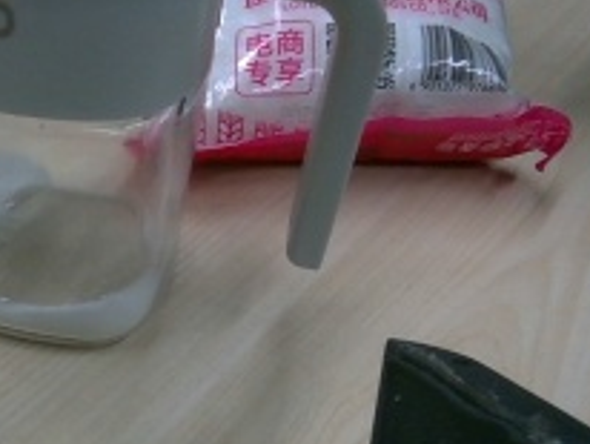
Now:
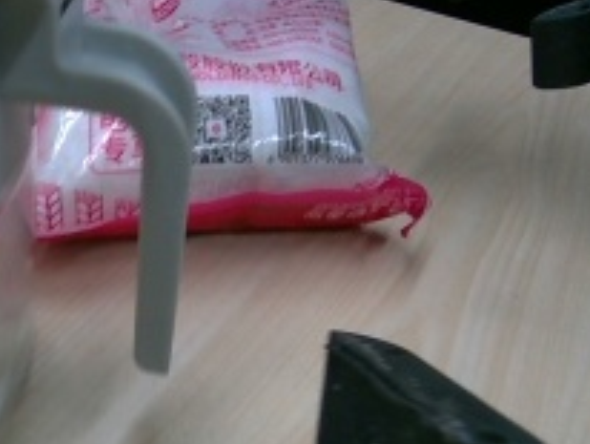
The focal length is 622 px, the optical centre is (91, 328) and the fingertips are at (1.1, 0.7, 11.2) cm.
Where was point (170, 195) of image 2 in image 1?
[360, 86]
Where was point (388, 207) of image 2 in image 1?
[524, 141]
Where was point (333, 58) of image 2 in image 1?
out of view
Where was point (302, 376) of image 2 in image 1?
[431, 294]
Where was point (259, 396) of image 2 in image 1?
[390, 307]
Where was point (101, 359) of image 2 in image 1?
[242, 264]
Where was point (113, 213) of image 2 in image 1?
[252, 134]
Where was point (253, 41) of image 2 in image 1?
out of view
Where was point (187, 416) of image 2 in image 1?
[323, 319]
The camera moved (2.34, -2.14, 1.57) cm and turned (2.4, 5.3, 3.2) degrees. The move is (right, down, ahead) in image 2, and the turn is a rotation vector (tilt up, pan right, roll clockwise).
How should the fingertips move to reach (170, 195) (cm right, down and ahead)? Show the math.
Same point in image 1: (360, 86)
Lens distortion: small
Corrected for the turn = (360, 86) rotated by (-2.4, -5.3, -3.2) degrees = (278, 111)
Parallax in x = 278 − 170 = 108 px
Pixels from centre = 278 − 91 = 187 px
Depth = (focal length × move right − pixels from centre × move ahead) / parallax = (622 × 2.34 − 187 × 1.57) / 108 = (1455.48 − 293.59) / 108 = 1161.89 / 108 = 10.8 cm
Right of the camera = (x − centre x) × depth / focal length = (170 − 91) × 10.8 / 622 = 1.4 cm
Down from the camera = (y − centre y) × depth / focal length = (195 − 328) × 10.8 / 622 = -2.3 cm
Offset = (right, down, depth) − fingertips = (1.4, -2.3, 10.8) − (1.1, 0.7, 11.2) = (0.3, -3.0, -0.4) cm
Is that point where the fingertips would close? no
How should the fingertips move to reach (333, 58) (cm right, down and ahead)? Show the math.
Same point in image 1: out of view, so can't triangulate
Depth ≈ 20.5 cm
Right of the camera ≈ 8.1 cm
Down from the camera ≈ -9.0 cm
Offset = (right, down, depth) − fingertips = (8.1, -9.0, 20.5) − (1.1, 0.7, 11.2) = (7.0, -9.7, 9.3) cm
Is that point where the fingertips would close? no
